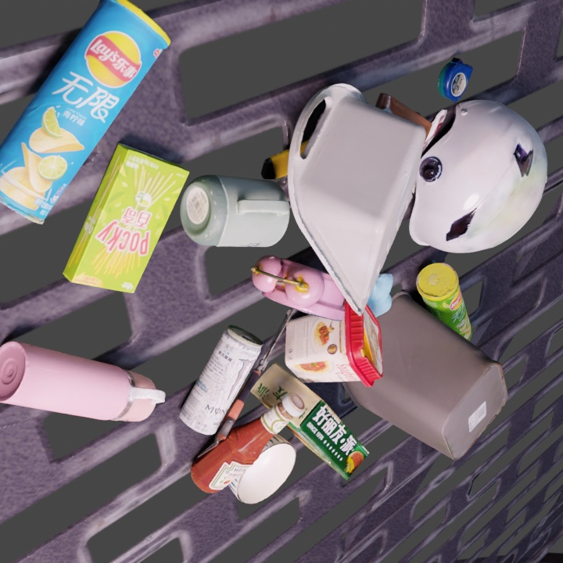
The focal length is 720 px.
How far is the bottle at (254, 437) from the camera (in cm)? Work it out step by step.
Edges: (196, 486), (302, 398)
Real span ≈ 19.9 cm
Span in the image = √((302 − 196)² + (486 − 398)²) = 138 px
Depth = focal length × real span / span in the image = 720 × 19.9 / 138 = 103.8 cm
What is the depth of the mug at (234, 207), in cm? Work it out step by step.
Edges: (179, 211), (290, 211)
Real span ≈ 12.9 cm
Span in the image = 290 − 179 = 111 px
Depth = focal length × real span / span in the image = 720 × 12.9 / 111 = 83.7 cm
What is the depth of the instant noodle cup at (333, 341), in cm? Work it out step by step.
Edges: (285, 345), (381, 345)
Real span ≈ 14.3 cm
Span in the image = 381 − 285 = 96 px
Depth = focal length × real span / span in the image = 720 × 14.3 / 96 = 107.2 cm
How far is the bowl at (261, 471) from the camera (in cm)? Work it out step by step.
Edges: (291, 444), (240, 502)
Real span ≈ 12.1 cm
Span in the image = √((291 − 240)² + (502 − 444)²) = 77 px
Depth = focal length × real span / span in the image = 720 × 12.1 / 77 = 113.1 cm
